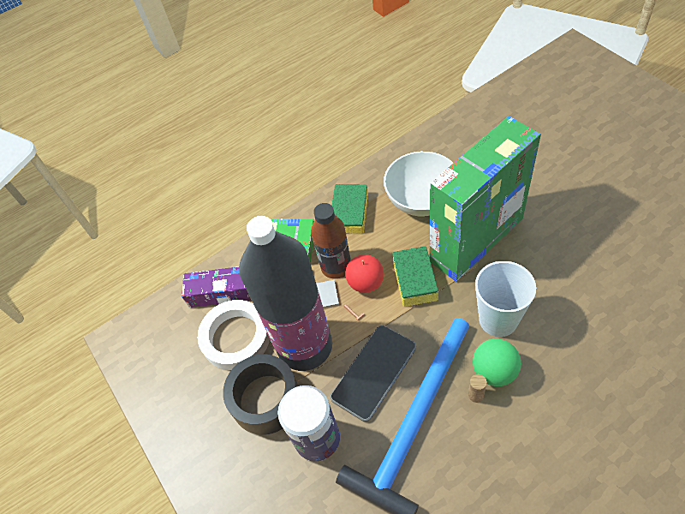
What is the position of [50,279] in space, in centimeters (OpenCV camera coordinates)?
(-102.5, 8.0, 215.3)

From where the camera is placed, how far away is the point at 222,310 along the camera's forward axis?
97.9 cm

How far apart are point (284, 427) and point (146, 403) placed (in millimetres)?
281

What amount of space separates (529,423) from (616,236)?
1.175ft

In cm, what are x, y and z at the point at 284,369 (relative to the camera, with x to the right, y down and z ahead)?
(-8.3, 16.2, 88.4)

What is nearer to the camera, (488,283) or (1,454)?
(488,283)

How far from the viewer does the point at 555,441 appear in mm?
835

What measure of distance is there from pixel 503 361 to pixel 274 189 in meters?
1.551

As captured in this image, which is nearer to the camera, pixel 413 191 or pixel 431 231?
pixel 431 231

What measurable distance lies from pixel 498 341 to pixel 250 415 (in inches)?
14.21

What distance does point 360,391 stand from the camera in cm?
89.5

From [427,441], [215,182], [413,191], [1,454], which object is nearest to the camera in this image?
[427,441]

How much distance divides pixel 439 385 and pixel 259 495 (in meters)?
0.294

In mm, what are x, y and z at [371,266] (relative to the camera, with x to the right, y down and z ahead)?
(45, 15, 956)

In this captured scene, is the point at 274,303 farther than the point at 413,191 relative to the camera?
No

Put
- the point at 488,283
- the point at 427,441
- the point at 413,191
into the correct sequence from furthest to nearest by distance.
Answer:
the point at 413,191
the point at 488,283
the point at 427,441

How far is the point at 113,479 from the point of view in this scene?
1738mm

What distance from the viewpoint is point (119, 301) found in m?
2.070

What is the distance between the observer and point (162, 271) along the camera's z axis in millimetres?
2117

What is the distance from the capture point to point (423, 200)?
3.542 ft

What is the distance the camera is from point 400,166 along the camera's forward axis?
1085 mm

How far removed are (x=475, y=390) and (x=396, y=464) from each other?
147mm

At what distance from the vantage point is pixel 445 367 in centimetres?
88.9
